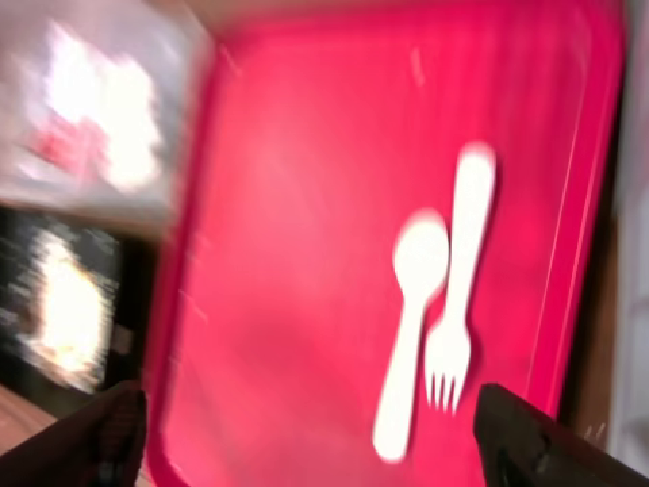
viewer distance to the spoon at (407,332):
287 millimetres
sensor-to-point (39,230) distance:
475 millimetres
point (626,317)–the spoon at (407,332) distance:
121 millimetres
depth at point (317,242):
323 millimetres
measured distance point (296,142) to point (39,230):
334 millimetres
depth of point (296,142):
335 millimetres
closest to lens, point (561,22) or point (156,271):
Point (561,22)
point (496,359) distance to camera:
265 millimetres
